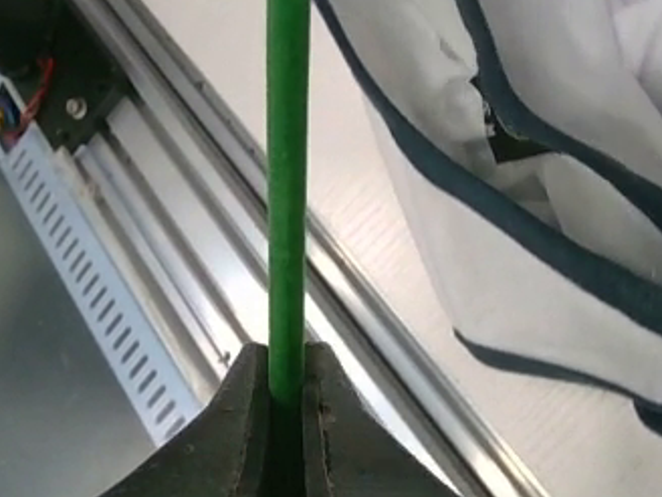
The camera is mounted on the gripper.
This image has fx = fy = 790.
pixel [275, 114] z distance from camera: 0.11 m
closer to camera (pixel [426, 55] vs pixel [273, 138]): Pixel [273, 138]
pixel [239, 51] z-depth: 0.45 m
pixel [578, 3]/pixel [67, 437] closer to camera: Pixel [578, 3]
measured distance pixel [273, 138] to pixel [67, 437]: 0.42 m
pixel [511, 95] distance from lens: 0.25 m
